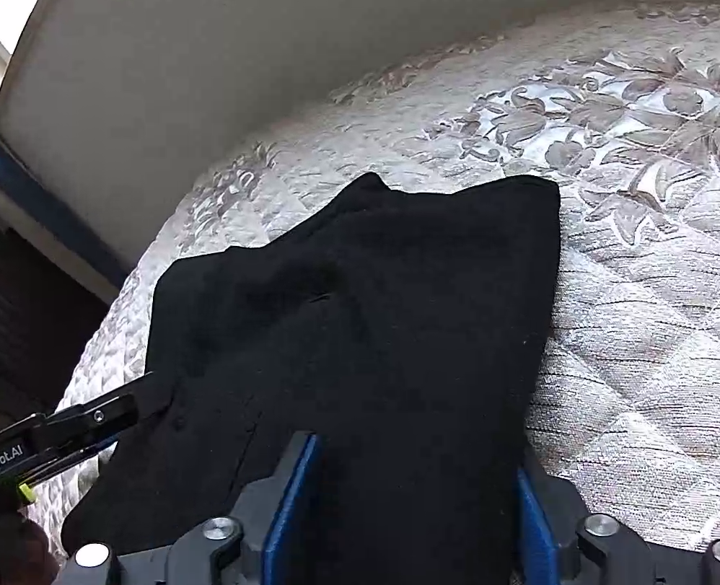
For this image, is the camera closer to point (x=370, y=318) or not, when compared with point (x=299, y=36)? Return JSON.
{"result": true}
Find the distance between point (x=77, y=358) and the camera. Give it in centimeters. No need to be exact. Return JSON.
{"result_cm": 111}
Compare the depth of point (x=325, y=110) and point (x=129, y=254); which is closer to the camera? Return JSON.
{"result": "point (x=325, y=110)"}
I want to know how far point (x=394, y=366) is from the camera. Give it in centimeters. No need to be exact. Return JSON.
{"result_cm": 13}
